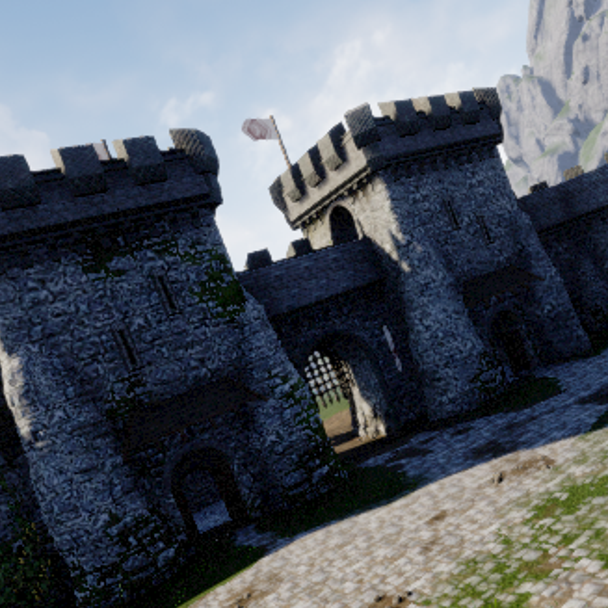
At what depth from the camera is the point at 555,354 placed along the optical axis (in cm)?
3527

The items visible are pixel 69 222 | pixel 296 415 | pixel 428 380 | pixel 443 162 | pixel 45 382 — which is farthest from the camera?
pixel 443 162

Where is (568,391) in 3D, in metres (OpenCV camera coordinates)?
(12.49, 4.17, 26.77)

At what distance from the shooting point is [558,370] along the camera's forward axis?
32.1 meters

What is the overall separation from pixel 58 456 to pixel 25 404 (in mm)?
2259

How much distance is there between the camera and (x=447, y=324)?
31.7 m

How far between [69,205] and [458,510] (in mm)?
18616

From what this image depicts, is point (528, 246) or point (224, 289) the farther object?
point (528, 246)

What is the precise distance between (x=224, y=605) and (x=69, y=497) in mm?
8020

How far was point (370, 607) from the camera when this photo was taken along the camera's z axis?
526 inches

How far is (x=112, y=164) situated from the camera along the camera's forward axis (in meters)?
26.0

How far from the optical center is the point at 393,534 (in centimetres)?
1716

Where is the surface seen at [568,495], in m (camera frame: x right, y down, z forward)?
(7.12, 5.17, 15.02)

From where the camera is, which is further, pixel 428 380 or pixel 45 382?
pixel 428 380

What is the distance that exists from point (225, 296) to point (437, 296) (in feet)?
38.7

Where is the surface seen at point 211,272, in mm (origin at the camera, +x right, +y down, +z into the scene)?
(-4031, -1277, 27250)

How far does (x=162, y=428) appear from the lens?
24.0 meters

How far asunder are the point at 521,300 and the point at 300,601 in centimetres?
2603

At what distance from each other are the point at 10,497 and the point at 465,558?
1918 cm

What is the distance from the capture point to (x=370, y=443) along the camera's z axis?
112ft

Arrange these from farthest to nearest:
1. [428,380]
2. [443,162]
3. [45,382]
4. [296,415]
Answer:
1. [443,162]
2. [428,380]
3. [296,415]
4. [45,382]

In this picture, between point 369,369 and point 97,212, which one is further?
point 369,369

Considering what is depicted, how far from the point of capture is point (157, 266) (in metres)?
26.2
